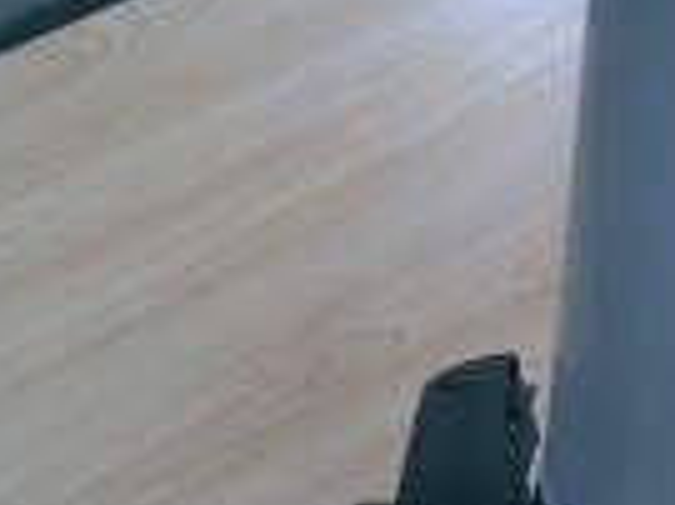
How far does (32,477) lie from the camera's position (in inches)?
12.18

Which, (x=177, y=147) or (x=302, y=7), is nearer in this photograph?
(x=177, y=147)

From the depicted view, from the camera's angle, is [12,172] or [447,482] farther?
[12,172]

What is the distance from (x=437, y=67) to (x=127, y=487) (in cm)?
17.9

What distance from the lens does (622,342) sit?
0.086 metres

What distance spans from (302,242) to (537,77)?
4.04 inches

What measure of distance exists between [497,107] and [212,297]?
0.378 ft

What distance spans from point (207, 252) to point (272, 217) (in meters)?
0.023

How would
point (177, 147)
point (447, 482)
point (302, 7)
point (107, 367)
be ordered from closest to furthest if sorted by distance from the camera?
point (447, 482), point (107, 367), point (177, 147), point (302, 7)

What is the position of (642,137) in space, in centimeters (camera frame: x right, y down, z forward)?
(2.5, -0.9, 8.7)

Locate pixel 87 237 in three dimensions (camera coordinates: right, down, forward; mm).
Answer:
(-76, -4, 362)

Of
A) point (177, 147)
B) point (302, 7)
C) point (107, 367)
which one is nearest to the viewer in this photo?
point (107, 367)

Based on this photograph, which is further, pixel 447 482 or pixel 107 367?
pixel 107 367

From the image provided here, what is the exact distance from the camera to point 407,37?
1.309 ft

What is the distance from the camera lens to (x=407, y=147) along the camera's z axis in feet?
1.200

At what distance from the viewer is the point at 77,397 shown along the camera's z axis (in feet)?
1.062

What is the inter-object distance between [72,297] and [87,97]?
87 mm

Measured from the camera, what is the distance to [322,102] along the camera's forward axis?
0.385 metres

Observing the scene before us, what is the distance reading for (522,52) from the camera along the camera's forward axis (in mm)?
386

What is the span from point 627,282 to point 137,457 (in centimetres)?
24.1

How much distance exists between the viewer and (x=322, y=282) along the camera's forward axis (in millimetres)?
336

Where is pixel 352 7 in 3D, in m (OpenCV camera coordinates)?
(0.007, -0.088, 0.413)

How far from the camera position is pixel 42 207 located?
374mm
